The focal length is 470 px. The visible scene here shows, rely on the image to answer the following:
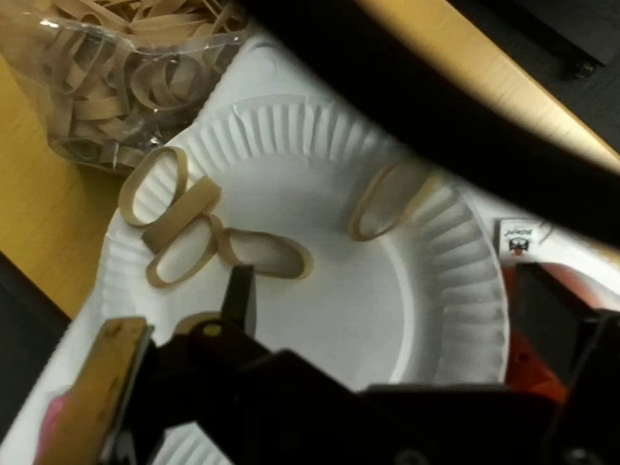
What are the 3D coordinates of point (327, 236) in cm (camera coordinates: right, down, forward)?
(1.0, 0.2, 26.5)

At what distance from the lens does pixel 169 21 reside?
0.300 m

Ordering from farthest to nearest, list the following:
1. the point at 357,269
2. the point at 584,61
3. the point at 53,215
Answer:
the point at 584,61
the point at 53,215
the point at 357,269

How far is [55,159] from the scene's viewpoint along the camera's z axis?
0.457 meters

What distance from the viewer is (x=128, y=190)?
0.874 ft

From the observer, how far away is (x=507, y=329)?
0.675ft

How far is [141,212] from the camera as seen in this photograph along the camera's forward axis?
0.271 meters

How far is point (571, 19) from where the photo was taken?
0.853 m

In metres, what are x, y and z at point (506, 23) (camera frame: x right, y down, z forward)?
(0.386, -0.413, 0.944)

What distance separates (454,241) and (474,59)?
0.227 metres

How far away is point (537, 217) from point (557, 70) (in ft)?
2.749

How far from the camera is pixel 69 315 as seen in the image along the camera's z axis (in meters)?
0.480

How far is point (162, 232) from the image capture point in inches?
10.55

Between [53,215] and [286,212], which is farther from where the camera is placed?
[53,215]

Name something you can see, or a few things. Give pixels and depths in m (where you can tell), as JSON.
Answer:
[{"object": "flat tan rubber bands", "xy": [182, 215]}, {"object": "round white paper plate", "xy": [338, 309], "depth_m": 0.259}]

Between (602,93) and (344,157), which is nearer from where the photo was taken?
(344,157)

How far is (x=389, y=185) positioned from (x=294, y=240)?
0.209 ft

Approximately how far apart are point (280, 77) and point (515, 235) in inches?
6.00
